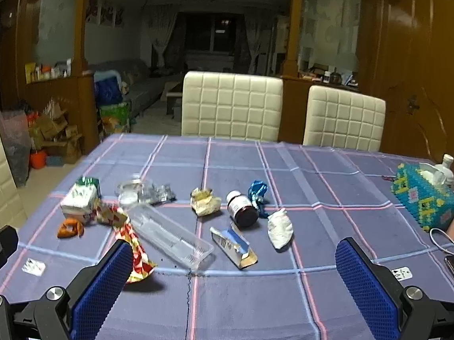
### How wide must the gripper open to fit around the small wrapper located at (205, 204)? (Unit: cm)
6.0cm.

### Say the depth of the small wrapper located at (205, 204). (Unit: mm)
446mm.

